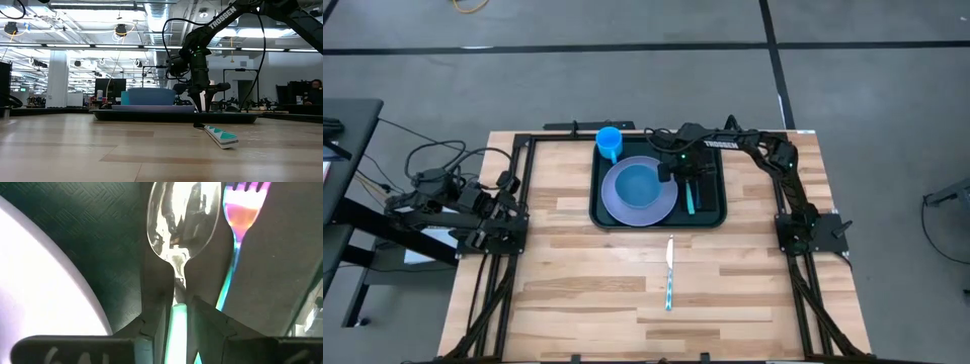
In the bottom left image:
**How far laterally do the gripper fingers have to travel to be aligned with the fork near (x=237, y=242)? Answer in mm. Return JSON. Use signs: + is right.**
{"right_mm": 37}

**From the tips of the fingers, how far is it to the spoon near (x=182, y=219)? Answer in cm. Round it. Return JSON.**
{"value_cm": 5}

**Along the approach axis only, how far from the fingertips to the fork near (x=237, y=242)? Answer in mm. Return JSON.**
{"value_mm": 8}

